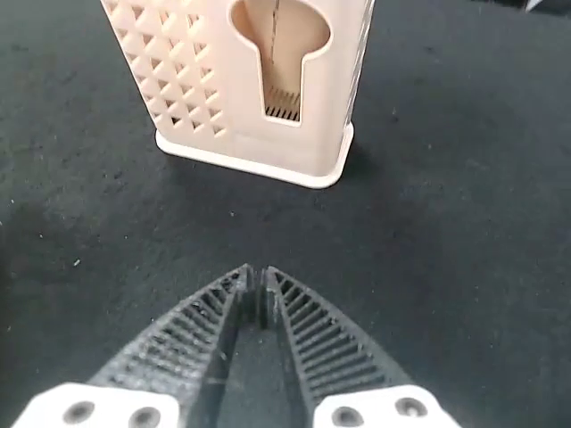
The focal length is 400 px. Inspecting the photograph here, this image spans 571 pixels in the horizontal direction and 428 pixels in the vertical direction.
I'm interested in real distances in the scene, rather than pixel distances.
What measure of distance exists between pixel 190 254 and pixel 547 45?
0.319m

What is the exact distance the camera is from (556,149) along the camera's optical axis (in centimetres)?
27.1

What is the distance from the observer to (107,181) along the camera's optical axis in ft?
0.883

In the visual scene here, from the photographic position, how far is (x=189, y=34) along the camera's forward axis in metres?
0.198

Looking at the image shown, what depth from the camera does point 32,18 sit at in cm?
35.7

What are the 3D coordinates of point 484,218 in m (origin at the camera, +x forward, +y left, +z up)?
(0.248, -0.116, -0.003)

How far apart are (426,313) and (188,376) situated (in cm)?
16.8

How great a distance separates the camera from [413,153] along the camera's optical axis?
0.274 metres

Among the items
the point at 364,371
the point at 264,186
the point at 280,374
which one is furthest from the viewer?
the point at 264,186

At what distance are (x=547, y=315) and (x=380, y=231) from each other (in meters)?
0.099

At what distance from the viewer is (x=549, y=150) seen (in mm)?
271

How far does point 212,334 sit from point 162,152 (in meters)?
0.209

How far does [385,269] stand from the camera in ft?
0.769

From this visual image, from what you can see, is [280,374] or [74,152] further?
[74,152]

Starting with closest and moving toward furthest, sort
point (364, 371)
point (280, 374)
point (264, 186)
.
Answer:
point (364, 371)
point (280, 374)
point (264, 186)

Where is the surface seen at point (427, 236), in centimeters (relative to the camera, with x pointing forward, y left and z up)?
(24.4, -8.0, -1.4)

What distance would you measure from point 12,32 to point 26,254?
226mm

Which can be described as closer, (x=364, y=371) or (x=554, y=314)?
(x=364, y=371)

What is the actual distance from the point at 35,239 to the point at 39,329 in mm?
59

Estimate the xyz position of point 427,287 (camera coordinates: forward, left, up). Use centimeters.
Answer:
(22.9, -7.5, -4.2)

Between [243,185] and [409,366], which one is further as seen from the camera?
[243,185]

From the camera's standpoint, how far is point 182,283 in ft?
0.768

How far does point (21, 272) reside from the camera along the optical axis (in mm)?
241
